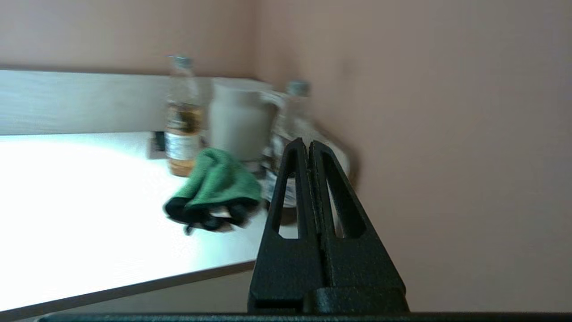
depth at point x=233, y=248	42.6 cm
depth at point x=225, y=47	76.4 cm
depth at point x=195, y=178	46.4 cm
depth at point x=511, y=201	23.4 cm
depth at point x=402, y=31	31.8 cm
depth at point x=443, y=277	30.1 cm
